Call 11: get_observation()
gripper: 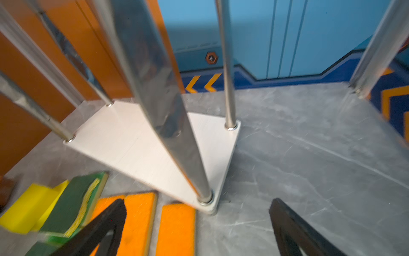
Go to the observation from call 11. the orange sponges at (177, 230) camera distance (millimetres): 261
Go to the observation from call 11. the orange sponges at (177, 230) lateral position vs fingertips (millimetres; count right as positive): -39
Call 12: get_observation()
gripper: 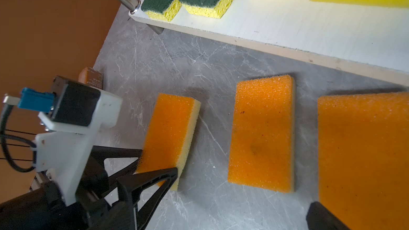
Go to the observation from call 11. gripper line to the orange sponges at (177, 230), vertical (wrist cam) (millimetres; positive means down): +193
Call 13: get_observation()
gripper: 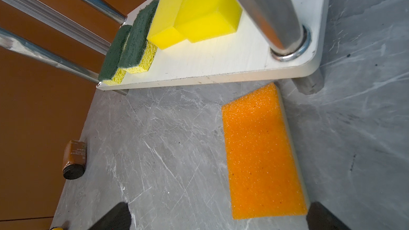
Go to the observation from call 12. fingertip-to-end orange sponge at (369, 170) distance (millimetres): 127
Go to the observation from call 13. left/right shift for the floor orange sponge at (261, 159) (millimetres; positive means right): +40
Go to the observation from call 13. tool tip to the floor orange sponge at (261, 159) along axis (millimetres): 68
